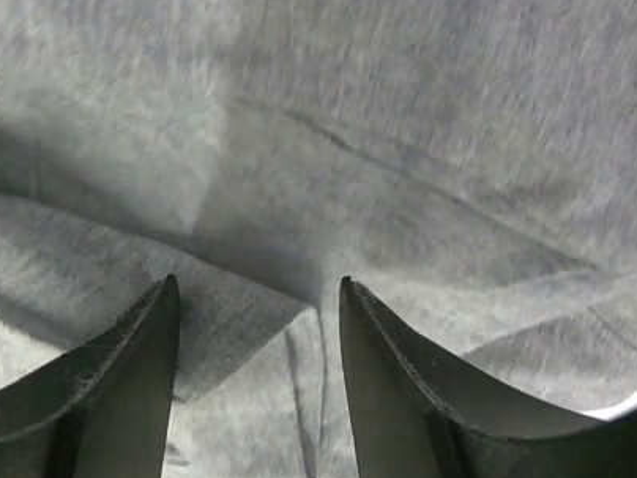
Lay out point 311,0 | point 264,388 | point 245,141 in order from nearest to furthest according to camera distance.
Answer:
1. point 311,0
2. point 245,141
3. point 264,388

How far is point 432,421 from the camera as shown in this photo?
7.2cm

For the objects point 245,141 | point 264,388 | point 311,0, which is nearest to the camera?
point 311,0

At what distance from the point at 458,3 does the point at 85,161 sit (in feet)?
0.294

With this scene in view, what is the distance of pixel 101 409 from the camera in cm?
7.8

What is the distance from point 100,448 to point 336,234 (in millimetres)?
93

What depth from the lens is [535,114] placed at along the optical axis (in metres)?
0.138

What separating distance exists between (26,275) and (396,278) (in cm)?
9.6

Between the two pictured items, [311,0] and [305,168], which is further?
[305,168]

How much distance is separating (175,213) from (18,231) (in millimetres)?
39

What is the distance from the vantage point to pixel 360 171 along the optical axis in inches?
5.78

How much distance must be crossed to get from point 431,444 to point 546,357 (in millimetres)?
129

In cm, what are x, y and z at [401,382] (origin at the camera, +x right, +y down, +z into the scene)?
(1.1, 2.0, 8.8)

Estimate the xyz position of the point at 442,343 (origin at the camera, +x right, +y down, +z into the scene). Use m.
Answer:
(0.036, 0.030, 0.187)

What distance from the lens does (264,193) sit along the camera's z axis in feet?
0.493

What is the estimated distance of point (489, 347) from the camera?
0.617ft

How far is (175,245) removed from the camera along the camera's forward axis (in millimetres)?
161

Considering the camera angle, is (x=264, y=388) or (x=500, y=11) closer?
(x=500, y=11)

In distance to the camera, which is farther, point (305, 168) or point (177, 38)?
point (305, 168)

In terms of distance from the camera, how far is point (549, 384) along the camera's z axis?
0.619ft

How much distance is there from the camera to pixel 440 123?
13.9 centimetres

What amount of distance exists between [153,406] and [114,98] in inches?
2.60

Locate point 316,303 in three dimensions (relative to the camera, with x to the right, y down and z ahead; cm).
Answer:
(-0.1, 1.8, 17.6)
